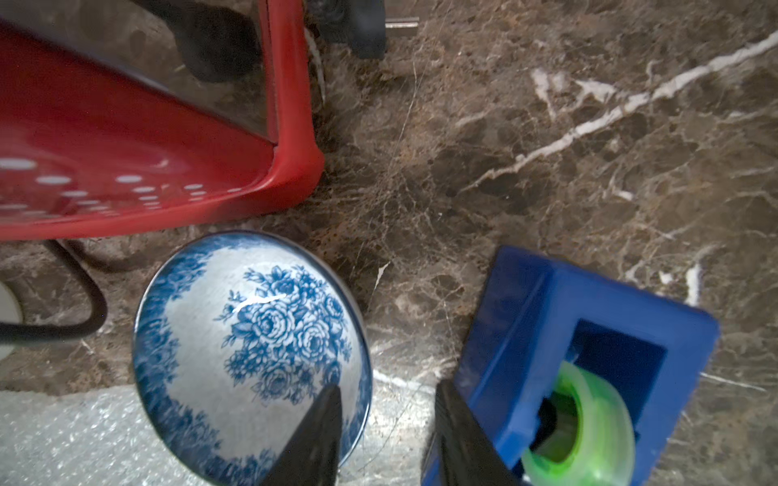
Is the tape roll at 605,420 located left or right of the gripper in the camera view? Right.
If the gripper moves 2 cm straight forward, do its fingertips undershoot the position level with the bowl at 252,350? Yep.
To end up at the tape roll at 605,420, does the bowl at 252,350 have to move farther from the camera or closer to it? Closer.
Which way must the tape roll at 605,420 move to reach the bowl at 252,350, left or right? Left.
